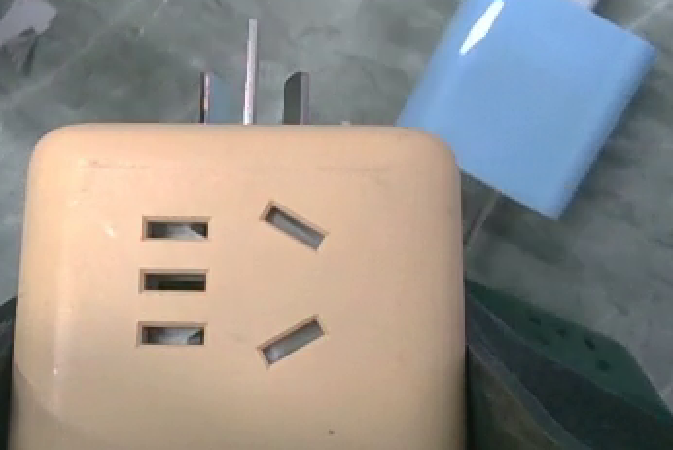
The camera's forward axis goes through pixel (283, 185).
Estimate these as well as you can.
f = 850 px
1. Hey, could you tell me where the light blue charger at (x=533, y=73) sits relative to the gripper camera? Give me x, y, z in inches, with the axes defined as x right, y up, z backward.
(2.1, 0.9, -7.0)
